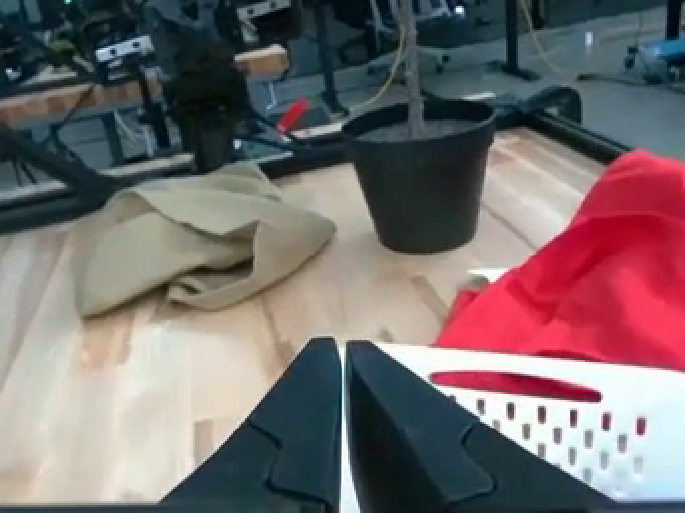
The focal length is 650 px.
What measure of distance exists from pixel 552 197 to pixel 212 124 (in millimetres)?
361

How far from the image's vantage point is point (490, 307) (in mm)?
407

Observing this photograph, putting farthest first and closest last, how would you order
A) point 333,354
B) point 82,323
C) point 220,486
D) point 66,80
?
1. point 66,80
2. point 82,323
3. point 333,354
4. point 220,486

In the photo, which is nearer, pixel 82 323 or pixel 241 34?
pixel 82 323

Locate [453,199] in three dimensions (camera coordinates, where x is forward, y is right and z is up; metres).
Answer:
(0.496, 0.082, 0.043)

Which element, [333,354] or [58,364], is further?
[58,364]

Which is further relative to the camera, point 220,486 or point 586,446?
point 586,446

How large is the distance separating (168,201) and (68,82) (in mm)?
1399

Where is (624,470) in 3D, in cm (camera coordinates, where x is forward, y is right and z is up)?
(23.3, 9.8, -7.5)

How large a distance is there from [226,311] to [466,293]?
17.5 cm

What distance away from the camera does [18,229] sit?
0.706 m

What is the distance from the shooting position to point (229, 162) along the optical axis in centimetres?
73.1

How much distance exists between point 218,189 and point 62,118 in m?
1.192

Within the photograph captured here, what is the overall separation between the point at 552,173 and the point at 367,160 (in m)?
0.234

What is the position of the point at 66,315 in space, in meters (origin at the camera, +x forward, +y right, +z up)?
(0.507, -0.223, -0.047)

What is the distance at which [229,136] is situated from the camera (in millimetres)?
717

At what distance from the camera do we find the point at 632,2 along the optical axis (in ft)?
16.373

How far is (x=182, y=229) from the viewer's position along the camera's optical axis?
0.539 m

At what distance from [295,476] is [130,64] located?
1.789 feet

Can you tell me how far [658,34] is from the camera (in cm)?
477.3

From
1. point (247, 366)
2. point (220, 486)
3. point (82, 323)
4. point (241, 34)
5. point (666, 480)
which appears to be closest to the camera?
point (220, 486)

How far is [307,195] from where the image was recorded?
673 mm

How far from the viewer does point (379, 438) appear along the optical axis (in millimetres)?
82
